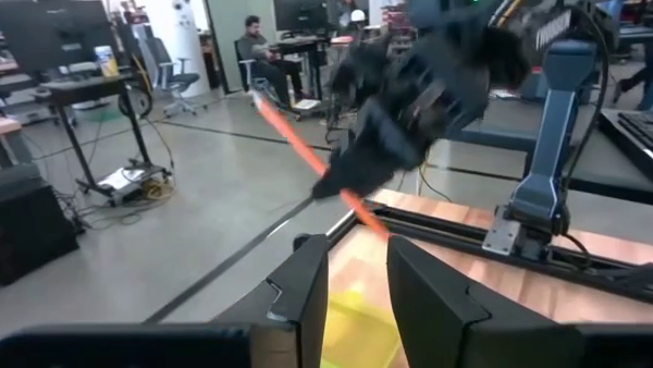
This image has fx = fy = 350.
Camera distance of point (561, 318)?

54.8 cm

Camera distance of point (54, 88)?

237.2 cm

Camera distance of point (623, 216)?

200.0 cm

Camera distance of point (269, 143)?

381.0 cm

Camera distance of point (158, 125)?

456.9 cm

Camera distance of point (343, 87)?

31.5 cm

